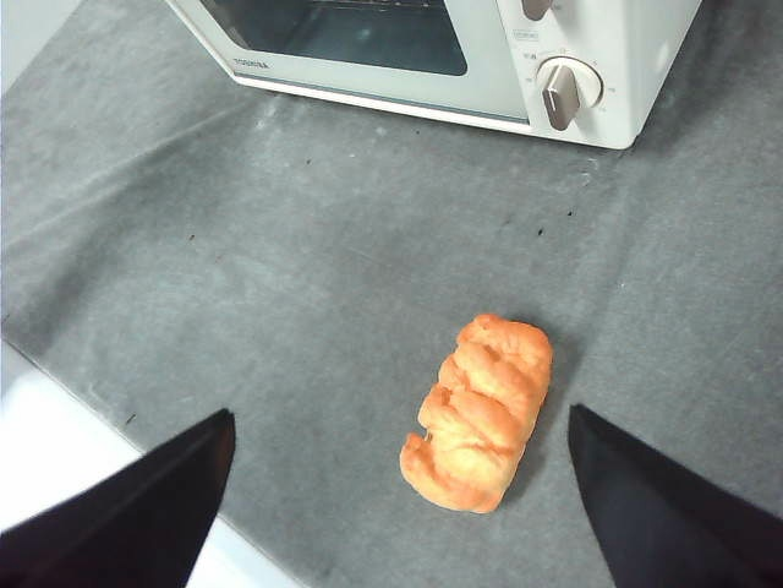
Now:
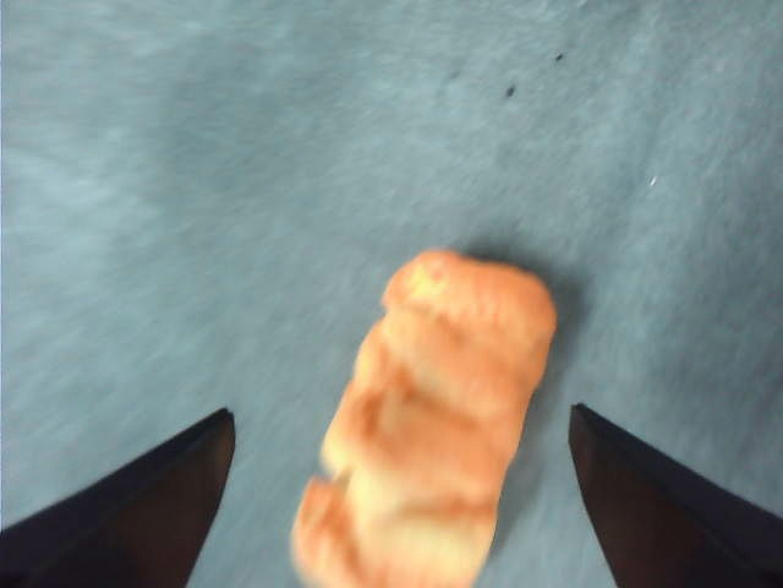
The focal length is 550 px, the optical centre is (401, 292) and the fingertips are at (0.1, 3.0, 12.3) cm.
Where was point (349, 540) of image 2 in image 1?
[429, 461]
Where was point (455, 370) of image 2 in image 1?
[493, 374]
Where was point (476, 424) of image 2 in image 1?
[503, 402]
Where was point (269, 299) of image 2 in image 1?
[391, 345]
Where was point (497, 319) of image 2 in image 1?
[517, 348]
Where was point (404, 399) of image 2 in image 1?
[464, 390]
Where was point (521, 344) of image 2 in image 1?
[530, 362]
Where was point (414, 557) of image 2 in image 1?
[464, 468]
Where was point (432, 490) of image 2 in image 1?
[477, 437]
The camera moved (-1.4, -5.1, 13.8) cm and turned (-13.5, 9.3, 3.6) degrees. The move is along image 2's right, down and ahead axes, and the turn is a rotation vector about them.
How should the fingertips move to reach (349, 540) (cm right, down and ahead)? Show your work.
Match in image 1: (429, 461)
Lens distortion: small
Corrected for the turn = (429, 461) rotated by (13.5, -9.3, -3.6) degrees = (346, 327)
Shift in y = 327 - 540 = -213 px
Pixels from centre = 327 - 292 = 35 px
Depth = (focal length * move down - pixels from centre * move ahead) / shift = (550 * (-5.1) - 35 * 13.8) / (-213) = (-2805 - 483) / (-213) = -3288 / (-213) = 15.4 cm
Right of the camera = (x - centre x) * depth / focal length = (349 - 401) * 15.4 / 550 = -1.5 cm
Down from the camera = (y - centre y) * depth / focal length = (540 - 292) * 15.4 / 550 = 6.9 cm
Offset = (right, down, depth) - fingertips = (-1.5, 6.9, 15.4) - (0.1, 3.0, 12.3) = (-1.6, 3.9, 3.1) cm
Would the fingertips close on that exact spot? no
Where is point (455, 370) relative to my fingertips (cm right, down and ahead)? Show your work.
Match in image 1: (493, 374)
Lens distortion: small
Corrected for the turn = (493, 374) rotated by (13.5, -9.3, -3.6) degrees = (403, 240)
Shift in y = 240 - 370 = -130 px
Pixels from centre = 240 - 292 = -52 px
Depth = (focal length * move down - pixels from centre * move ahead) / shift = (550 * (-5.1) - (-52) * 13.8) / (-130) = (-2805 - (-717.6)) / (-130) = -2087.4 / (-130) = 16.1 cm
Right of the camera = (x - centre x) * depth / focal length = (455 - 401) * 16.1 / 550 = 1.6 cm
Down from the camera = (y - centre y) * depth / focal length = (370 - 292) * 16.1 / 550 = 2.3 cm
Offset = (right, down, depth) - fingertips = (1.6, 2.3, 16.1) - (0.1, 3.0, 12.3) = (1.5, -0.7, 3.8) cm
Would the fingertips close on that exact spot? no
